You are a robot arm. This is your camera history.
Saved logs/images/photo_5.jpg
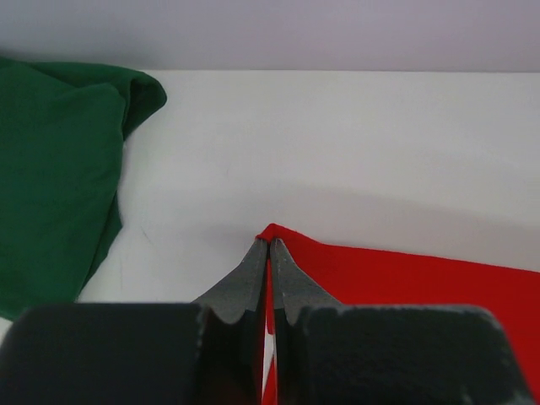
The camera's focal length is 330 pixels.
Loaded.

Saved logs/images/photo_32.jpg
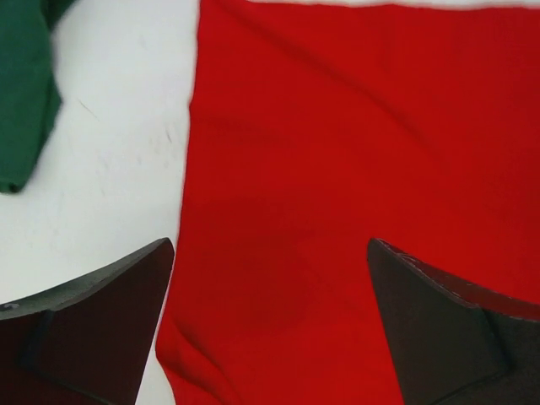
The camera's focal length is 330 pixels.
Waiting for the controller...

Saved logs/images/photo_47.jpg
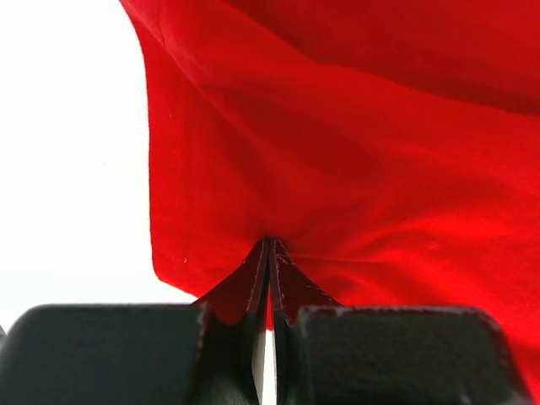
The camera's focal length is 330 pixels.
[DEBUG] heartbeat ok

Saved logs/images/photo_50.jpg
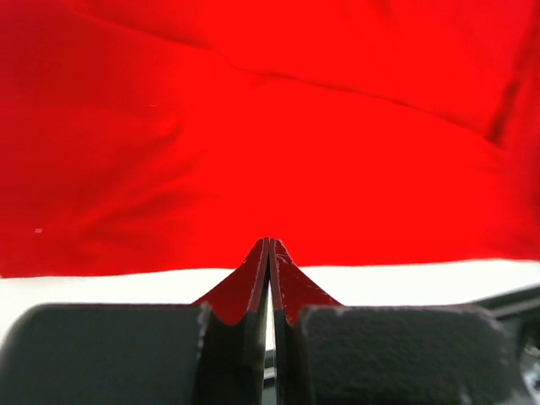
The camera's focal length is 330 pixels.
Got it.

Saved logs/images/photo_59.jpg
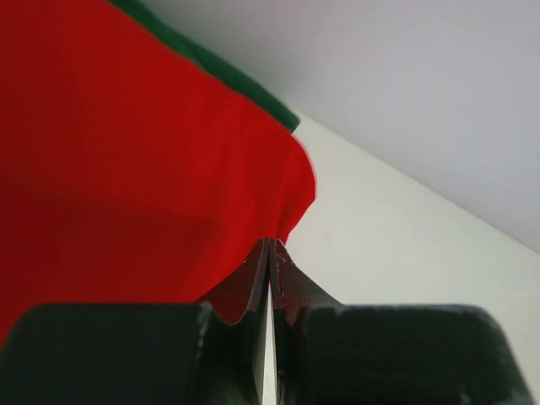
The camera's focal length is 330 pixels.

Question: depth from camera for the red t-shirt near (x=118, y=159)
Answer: 0.182 m

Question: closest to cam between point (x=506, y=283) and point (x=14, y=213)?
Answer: point (x=14, y=213)

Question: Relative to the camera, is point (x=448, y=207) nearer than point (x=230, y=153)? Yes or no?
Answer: no

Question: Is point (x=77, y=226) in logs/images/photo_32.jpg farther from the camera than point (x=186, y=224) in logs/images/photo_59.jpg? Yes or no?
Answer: yes

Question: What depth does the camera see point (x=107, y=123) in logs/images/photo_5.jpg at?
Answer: 0.288 m

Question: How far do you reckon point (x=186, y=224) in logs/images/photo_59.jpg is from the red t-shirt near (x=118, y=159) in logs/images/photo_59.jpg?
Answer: 0.052 m

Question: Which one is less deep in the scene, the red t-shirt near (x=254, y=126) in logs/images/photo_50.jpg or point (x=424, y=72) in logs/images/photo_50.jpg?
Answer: the red t-shirt near (x=254, y=126) in logs/images/photo_50.jpg

